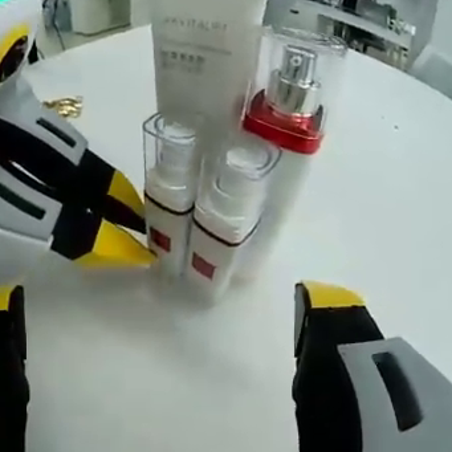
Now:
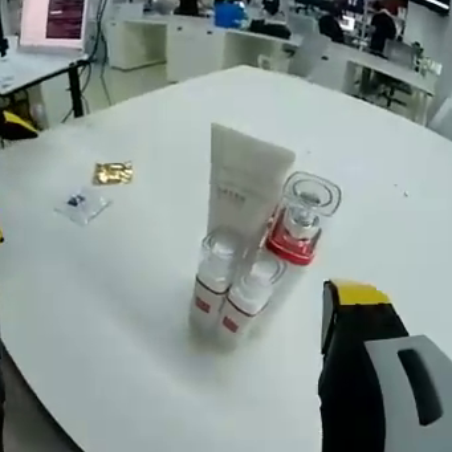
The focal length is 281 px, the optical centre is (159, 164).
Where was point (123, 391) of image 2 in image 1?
[67, 371]
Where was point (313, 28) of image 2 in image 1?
out of view
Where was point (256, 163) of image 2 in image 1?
[213, 3]
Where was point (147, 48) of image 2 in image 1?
[111, 12]
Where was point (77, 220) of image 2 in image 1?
hidden
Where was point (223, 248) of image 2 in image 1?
[178, 133]
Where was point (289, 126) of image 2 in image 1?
hidden
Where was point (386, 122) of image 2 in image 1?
[363, 64]
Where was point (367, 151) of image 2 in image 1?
[348, 86]
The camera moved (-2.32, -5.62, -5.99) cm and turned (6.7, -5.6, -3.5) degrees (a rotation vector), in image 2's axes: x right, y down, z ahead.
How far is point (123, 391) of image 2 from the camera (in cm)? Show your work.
Same point in image 1: (67, 371)
Lens distortion: too large to triangulate
Depth by eye ≈ 18.6 cm
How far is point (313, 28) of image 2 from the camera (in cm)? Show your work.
Same point in image 1: out of view, so can't triangulate
Depth by eye ≈ 266.3 cm
